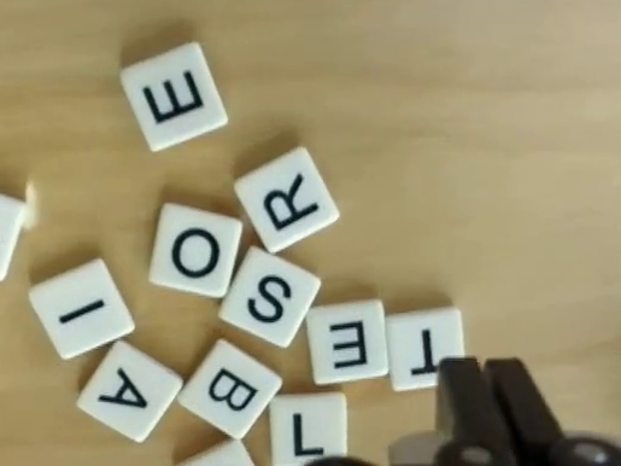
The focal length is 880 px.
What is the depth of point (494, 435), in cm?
13.7
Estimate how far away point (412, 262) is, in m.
0.213
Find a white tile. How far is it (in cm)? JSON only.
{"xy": [282, 193], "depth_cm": 20.2}
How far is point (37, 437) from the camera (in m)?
0.213
